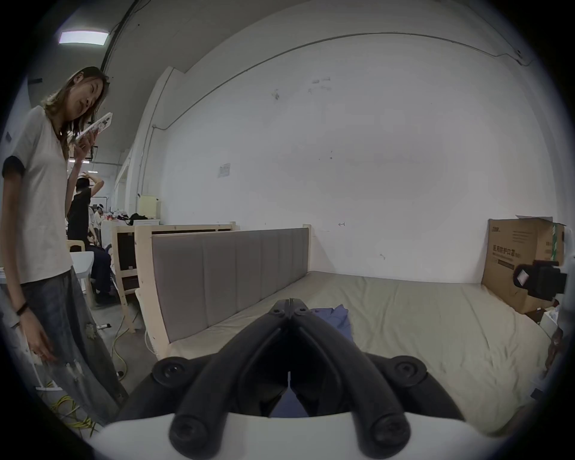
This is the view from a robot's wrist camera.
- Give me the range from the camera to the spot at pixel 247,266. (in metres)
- around 0.716 metres
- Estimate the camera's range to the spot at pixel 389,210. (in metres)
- around 1.088 metres
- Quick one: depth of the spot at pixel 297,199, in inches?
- around 56.8 inches
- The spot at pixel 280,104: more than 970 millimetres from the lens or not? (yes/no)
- yes
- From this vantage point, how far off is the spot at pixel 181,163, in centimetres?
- around 245.9 centimetres
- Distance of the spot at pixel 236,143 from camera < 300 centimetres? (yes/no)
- yes
